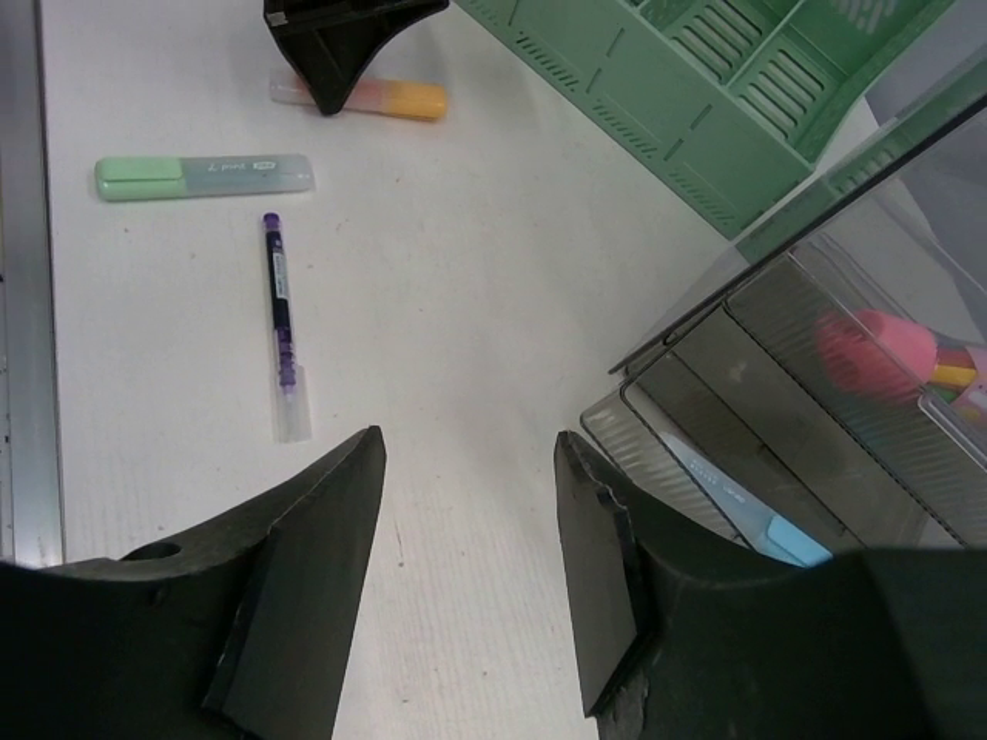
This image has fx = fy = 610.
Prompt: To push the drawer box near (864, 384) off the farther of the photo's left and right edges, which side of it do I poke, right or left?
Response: right

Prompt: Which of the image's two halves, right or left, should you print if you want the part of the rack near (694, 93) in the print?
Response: right

